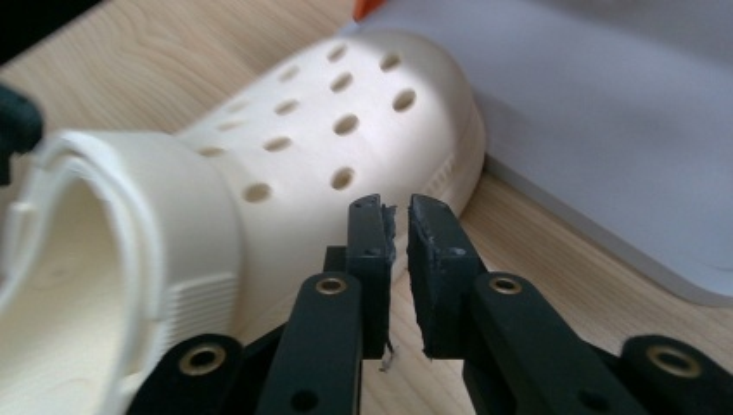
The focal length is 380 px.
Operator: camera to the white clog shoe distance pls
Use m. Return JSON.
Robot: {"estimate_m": 0.083}
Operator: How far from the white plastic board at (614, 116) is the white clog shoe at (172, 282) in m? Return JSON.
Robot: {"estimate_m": 0.192}
